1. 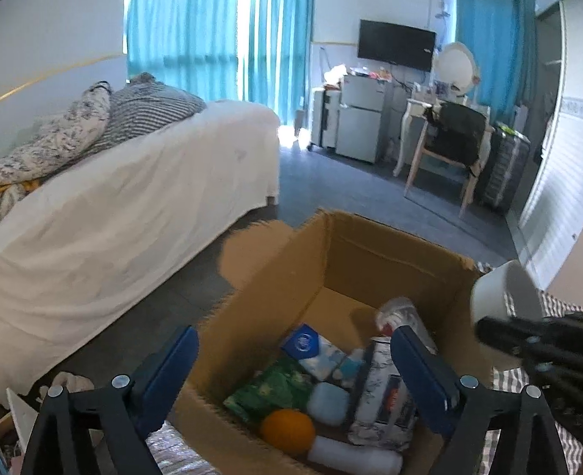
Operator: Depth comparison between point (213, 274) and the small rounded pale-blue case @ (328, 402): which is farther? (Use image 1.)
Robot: Point (213, 274)
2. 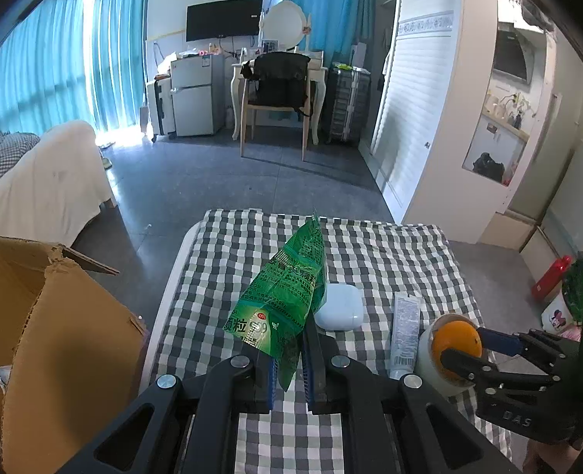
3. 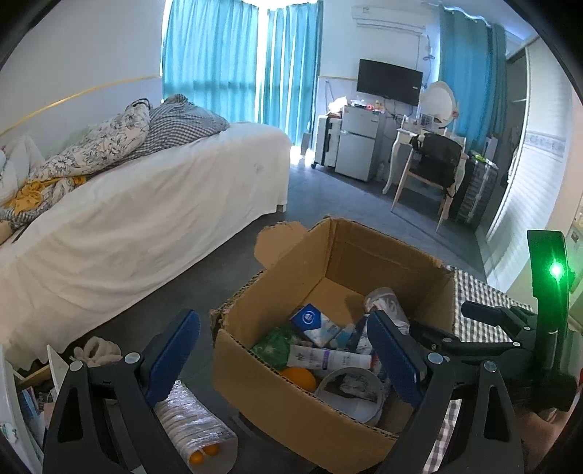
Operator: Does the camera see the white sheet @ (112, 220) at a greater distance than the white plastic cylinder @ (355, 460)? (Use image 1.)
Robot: Yes
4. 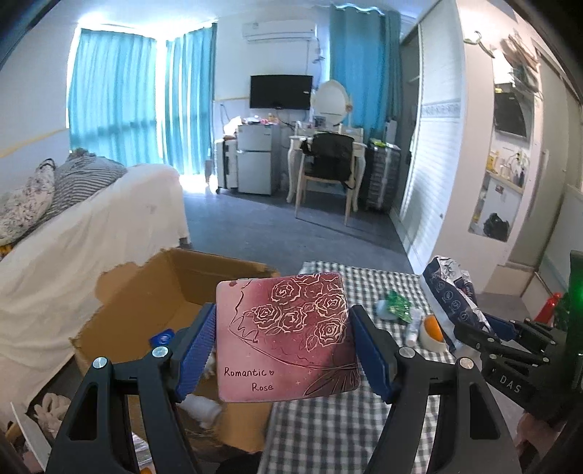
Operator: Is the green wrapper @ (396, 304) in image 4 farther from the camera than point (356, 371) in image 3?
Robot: Yes
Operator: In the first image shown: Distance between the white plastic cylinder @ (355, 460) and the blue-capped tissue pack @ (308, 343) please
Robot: 162 millimeters
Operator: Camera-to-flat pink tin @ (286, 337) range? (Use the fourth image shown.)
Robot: 100 millimeters
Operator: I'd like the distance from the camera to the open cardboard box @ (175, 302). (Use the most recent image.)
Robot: 449 millimeters
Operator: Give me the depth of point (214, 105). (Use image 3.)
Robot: 2337 millimeters
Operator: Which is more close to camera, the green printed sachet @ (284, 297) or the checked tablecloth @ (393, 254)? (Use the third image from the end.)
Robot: The green printed sachet
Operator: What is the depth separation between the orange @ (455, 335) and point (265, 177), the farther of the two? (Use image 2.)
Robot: 1291 millimeters
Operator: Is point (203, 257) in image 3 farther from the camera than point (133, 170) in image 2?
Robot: No
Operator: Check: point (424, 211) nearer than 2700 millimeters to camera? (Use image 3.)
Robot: Yes
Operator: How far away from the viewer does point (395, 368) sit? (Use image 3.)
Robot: 75 millimeters
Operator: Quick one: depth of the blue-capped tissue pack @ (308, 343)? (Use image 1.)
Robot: 315 millimeters
